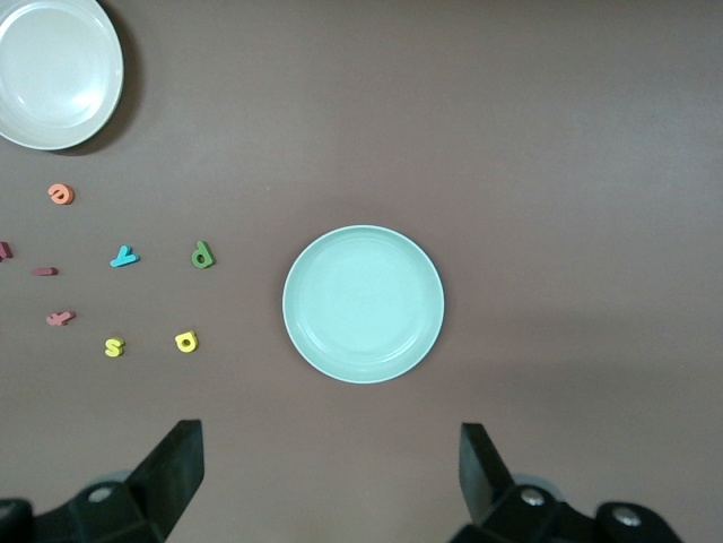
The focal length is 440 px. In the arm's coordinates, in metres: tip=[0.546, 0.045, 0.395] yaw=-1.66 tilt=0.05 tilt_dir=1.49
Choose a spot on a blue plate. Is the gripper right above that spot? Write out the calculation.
Blue plate: at (363, 291)
Spot straight below the gripper: (368, 284)
Gap right in the picture ≈ -0.007 m
Gap up in the picture ≈ -0.009 m
Picture right, in the arm's axes = (cos(yaw), sin(yaw)) = (cos(-1.66), sin(-1.66)) = (-0.089, -0.996)
Picture up, in the arm's axes = (-sin(yaw), cos(yaw)) = (0.996, -0.089)
Move = gap right × picture right + gap up × picture up = -0.007 × (-0.089, -0.996) + (-0.009) × (0.996, -0.089) = (-0.008, 0.008) m
New position = tip + move = (0.546, 0.045) + (-0.008, 0.008) = (0.538, 0.053) m
Length of the move = √((-0.008)² + 0.008²) = 0.011 m
Lined up (within 0.02 m)? 0.011 < 0.02, so yes
